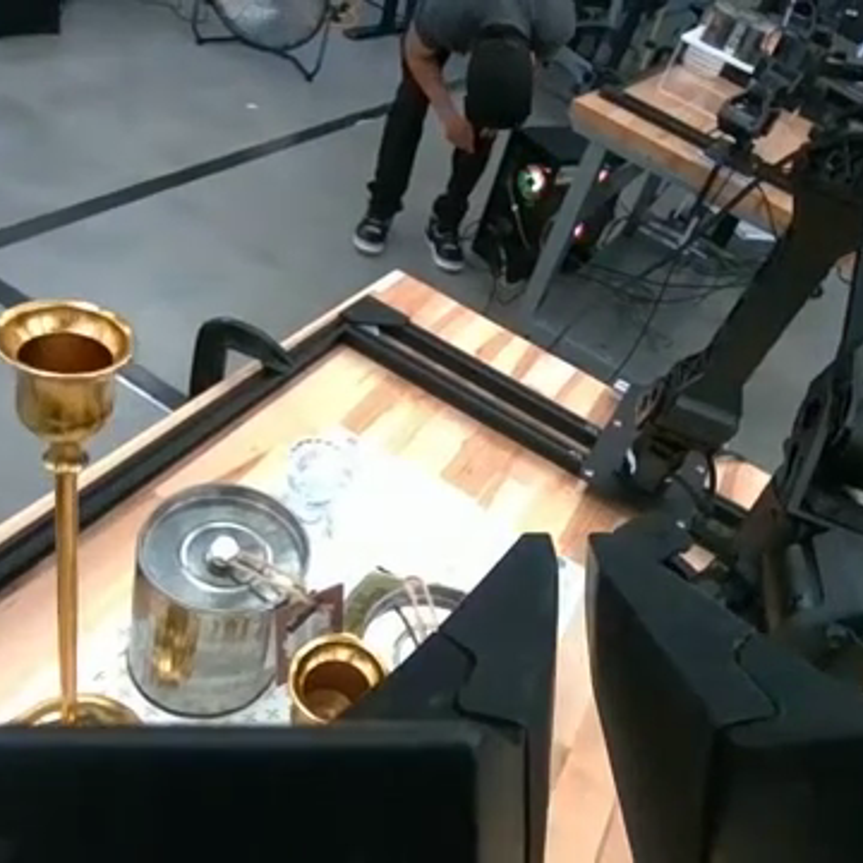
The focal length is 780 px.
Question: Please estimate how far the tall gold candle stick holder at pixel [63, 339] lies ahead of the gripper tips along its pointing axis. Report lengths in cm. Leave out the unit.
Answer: 11

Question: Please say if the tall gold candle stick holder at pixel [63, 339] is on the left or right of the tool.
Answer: left

